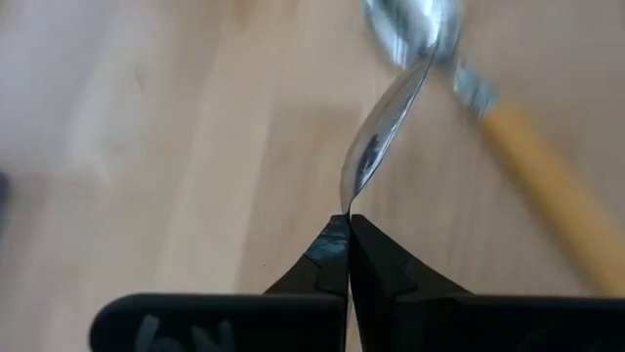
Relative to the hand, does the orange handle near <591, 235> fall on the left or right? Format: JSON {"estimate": "right"}
